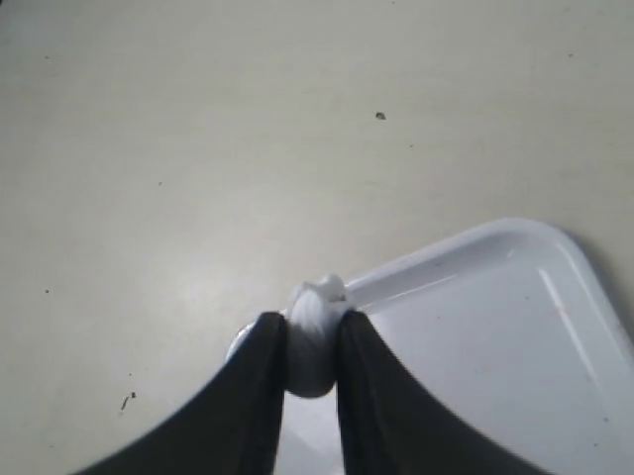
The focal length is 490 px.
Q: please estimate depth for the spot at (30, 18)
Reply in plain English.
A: The camera is 61.2 centimetres from the spot at (30, 18).
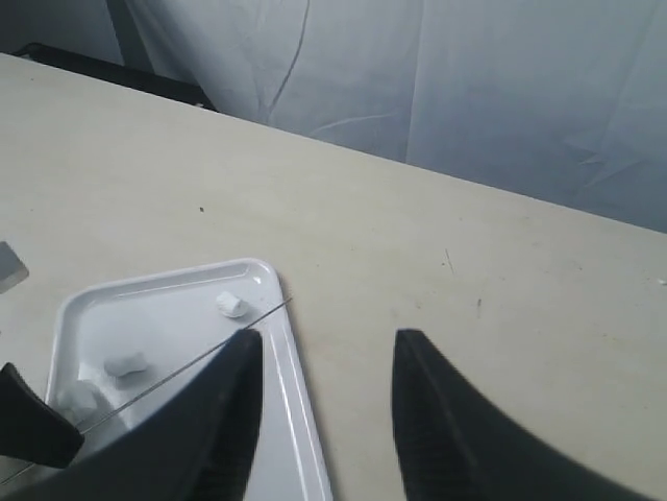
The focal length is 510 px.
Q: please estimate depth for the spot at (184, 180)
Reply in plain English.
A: The camera is 61.5 centimetres from the spot at (184, 180).
